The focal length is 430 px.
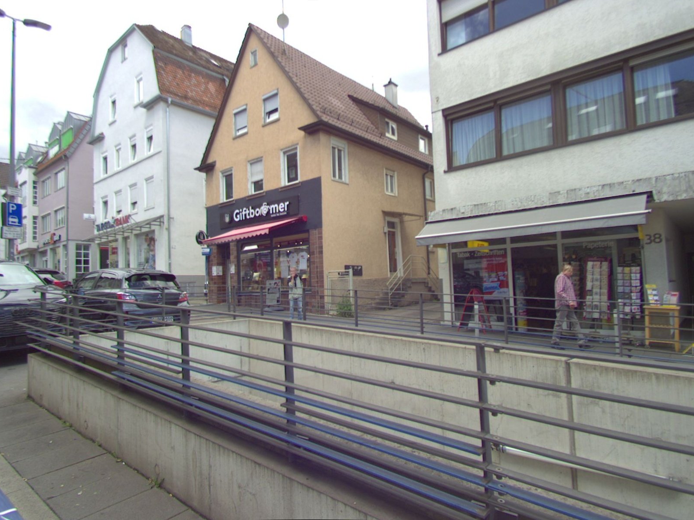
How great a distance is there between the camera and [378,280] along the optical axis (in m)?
17.9

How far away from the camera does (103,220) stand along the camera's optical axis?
27431 millimetres

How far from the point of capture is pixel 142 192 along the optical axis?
78.3ft

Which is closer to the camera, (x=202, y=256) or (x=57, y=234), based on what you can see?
(x=202, y=256)

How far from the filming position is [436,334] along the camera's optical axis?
11.2 metres

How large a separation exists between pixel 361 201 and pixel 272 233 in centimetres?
378

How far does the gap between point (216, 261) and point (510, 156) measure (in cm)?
1313

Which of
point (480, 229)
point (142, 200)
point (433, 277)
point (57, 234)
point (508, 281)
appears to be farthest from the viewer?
point (57, 234)

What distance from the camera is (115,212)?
26184 millimetres

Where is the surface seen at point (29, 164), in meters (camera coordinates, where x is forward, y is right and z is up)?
(39.56, -30.57, 8.97)

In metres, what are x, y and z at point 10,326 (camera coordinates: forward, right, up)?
(6.07, -4.98, -0.95)

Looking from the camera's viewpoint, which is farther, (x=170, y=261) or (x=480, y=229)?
(x=170, y=261)

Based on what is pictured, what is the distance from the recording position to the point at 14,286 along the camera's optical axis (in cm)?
683

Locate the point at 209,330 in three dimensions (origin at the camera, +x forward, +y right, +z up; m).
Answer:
(11.36, -3.69, -1.84)

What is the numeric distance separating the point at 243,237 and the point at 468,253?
25.1ft

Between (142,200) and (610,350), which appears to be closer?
(610,350)

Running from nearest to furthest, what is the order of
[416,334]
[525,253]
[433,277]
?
[416,334]
[525,253]
[433,277]

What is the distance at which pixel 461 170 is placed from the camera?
1237 cm

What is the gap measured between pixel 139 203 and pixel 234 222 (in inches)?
359

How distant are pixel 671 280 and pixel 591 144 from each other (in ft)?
10.9

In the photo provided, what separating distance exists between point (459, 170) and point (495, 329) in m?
4.35

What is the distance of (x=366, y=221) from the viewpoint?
17619mm

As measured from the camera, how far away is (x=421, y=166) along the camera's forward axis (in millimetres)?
21093
